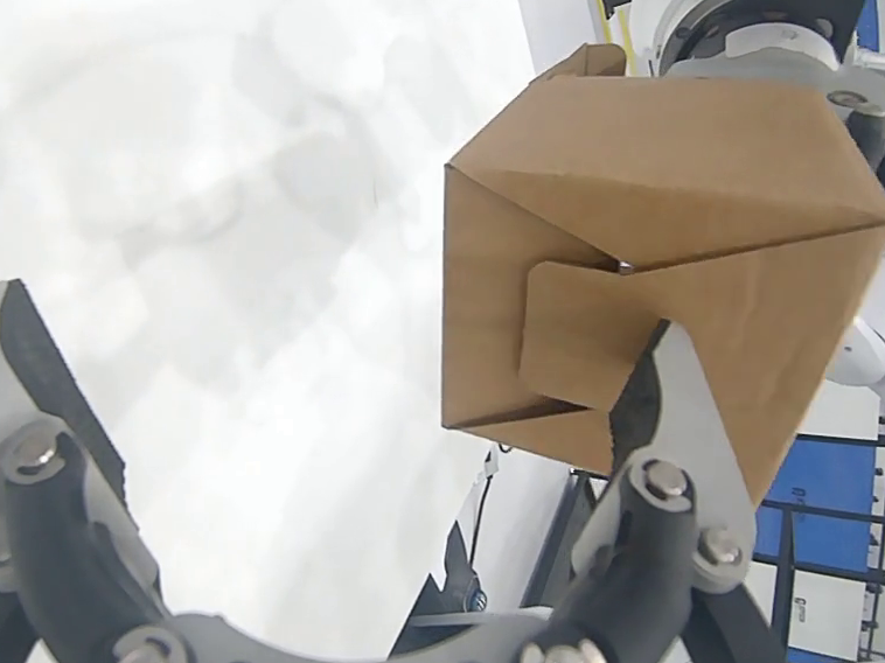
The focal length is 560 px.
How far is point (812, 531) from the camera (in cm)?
271.4
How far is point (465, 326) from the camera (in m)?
0.14
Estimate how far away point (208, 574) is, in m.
0.30
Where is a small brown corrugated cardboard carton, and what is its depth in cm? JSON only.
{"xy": [611, 204], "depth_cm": 11.1}
